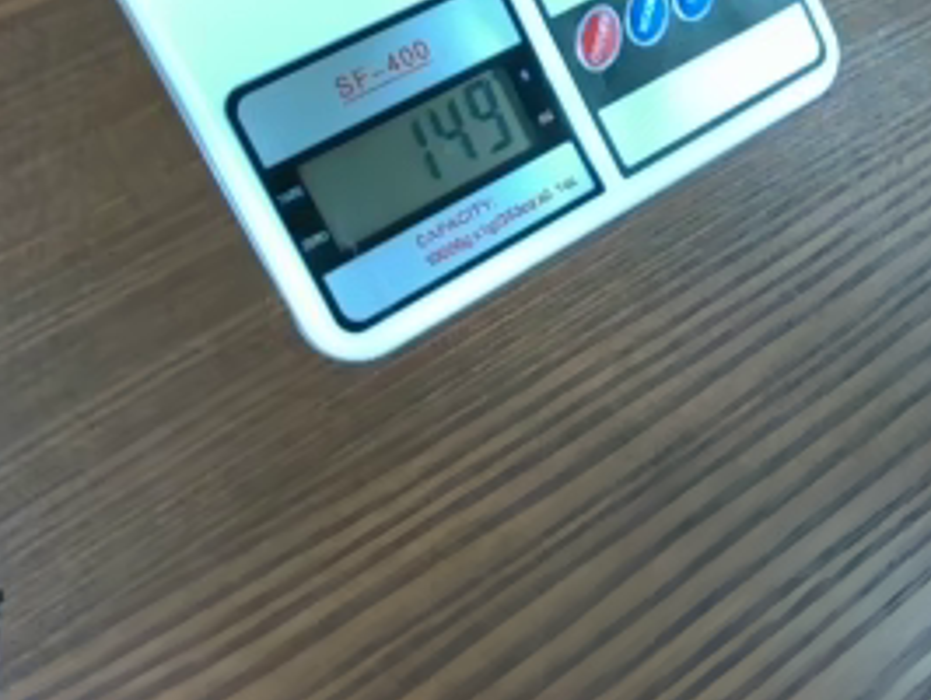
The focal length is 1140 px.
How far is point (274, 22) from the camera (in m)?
0.233
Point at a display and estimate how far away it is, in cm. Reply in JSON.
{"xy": [460, 131], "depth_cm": 24.7}
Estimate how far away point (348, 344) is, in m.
0.234
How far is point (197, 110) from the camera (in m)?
0.227
